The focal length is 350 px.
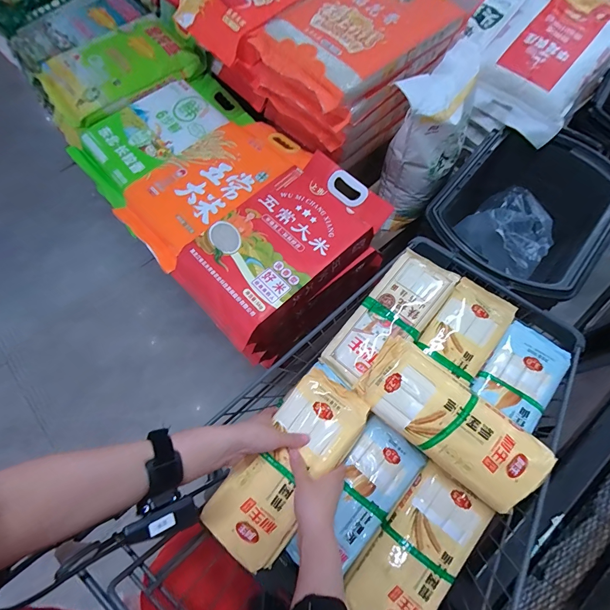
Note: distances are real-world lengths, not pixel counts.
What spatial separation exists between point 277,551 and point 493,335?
0.485 m

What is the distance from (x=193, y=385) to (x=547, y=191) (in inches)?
56.62

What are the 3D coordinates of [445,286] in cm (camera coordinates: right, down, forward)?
(25.2, -3.4, 61.9)

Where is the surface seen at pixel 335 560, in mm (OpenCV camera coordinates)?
(32, 271, 368)

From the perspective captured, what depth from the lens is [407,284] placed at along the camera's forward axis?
0.632 metres

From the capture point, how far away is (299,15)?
805 mm

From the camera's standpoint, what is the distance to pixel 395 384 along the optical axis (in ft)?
1.666

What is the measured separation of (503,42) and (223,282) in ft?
3.507

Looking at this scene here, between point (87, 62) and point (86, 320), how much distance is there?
107.7 centimetres

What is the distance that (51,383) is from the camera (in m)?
1.535

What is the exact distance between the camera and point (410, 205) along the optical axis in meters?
1.011

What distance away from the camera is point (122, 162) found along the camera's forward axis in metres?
0.888

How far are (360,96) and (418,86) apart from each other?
13.0 cm

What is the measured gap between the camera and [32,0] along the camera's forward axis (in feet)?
3.426

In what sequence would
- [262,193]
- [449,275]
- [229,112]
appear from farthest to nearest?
[229,112], [262,193], [449,275]

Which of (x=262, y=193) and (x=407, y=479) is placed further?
(x=262, y=193)

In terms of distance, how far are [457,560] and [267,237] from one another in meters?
0.642

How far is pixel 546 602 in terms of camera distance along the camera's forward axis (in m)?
0.429

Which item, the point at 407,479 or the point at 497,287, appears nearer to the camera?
the point at 407,479

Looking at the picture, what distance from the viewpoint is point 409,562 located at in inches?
20.42

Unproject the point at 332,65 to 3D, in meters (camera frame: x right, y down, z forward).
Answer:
(0.058, -0.506, 0.731)

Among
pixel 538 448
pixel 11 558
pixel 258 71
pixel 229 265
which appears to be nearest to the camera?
pixel 11 558

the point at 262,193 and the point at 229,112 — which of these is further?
the point at 229,112
